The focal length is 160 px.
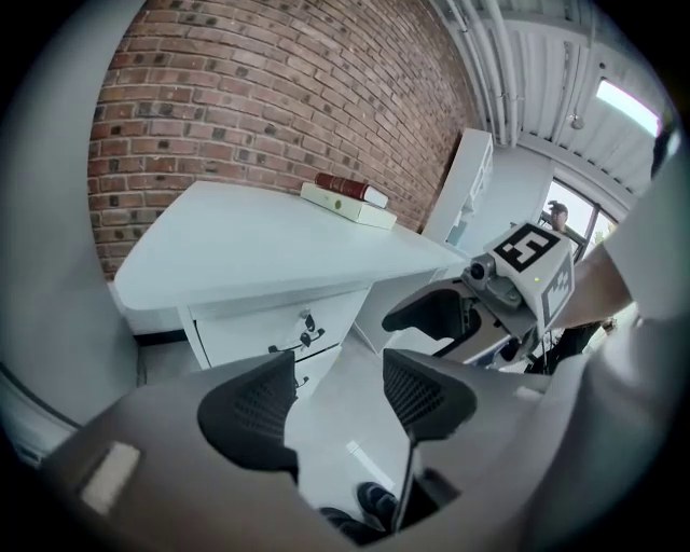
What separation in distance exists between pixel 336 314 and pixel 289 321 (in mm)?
106

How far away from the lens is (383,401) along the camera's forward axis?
69.4cm

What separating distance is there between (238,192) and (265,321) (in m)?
0.375

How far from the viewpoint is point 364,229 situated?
436 millimetres

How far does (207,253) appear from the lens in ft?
0.470

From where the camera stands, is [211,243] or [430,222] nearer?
[211,243]

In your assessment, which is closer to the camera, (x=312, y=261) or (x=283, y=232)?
(x=312, y=261)

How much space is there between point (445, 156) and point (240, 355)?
6.309ft

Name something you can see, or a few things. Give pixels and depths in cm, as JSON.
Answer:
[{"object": "drawer fronts", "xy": [270, 323], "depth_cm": 21.4}]

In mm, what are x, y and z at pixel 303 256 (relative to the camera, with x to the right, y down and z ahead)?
(-46, -20, 200)

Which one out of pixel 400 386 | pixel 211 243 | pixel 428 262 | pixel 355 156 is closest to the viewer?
pixel 400 386

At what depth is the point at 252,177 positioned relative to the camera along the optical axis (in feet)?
1.678

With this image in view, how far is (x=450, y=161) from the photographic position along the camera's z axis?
4.106 feet

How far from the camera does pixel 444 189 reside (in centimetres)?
127.5

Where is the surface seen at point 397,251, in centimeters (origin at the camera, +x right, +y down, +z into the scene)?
(12.6, -4.5, 34.2)

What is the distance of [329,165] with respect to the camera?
0.663m

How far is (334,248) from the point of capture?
0.243 meters

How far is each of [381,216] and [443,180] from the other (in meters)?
1.461
